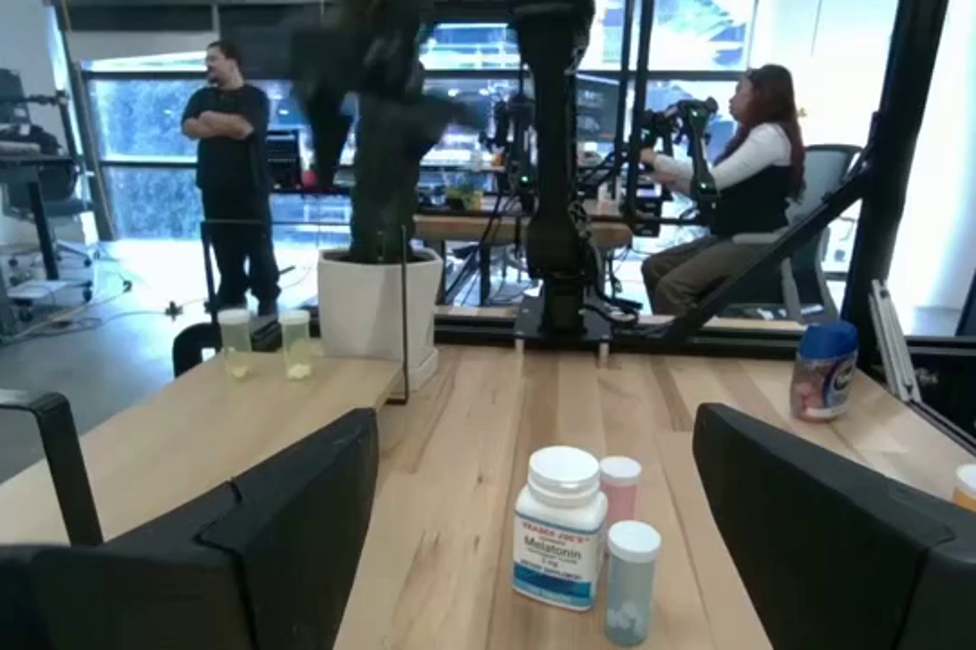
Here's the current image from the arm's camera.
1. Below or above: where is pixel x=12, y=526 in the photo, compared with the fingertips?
below
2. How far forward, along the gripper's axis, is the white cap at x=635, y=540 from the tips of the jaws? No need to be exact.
0.15 m
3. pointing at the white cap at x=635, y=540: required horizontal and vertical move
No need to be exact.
0.07 m right; 0.15 m down
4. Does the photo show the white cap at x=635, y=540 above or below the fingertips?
below
